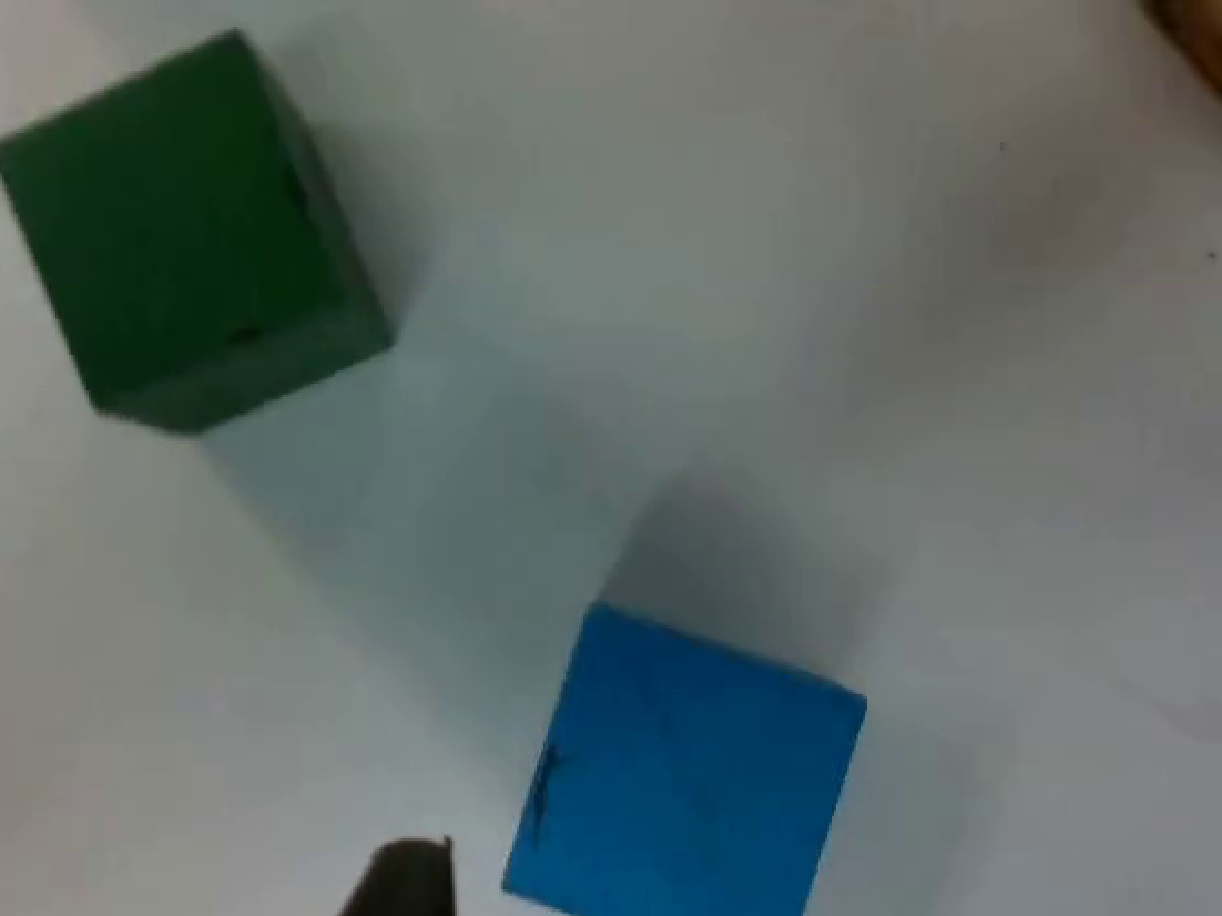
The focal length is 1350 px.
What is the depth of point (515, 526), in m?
0.275
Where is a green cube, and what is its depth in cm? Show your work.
Location: (185, 227)
Opposite edges: (124, 86), (257, 405)
Size in pixels = √((257 - 124)² + (405 - 86)²) = 346 px
Actual size ≈ 6.3 cm
Distance from the camera = focal length × actual size / size in pixels = 1350 × 6.3 / 346 = 24.6 cm
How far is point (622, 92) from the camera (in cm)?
27.3
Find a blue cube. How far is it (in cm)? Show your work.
Location: (693, 770)
Opposite edges: (543, 746), (823, 840)
Size in pixels = √((823 - 543)² + (840 - 746)²) = 295 px
Actual size ≈ 4.8 cm
Distance from the camera = focal length × actual size / size in pixels = 1350 × 4.8 / 295 = 22.0 cm
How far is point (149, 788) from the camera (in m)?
0.282
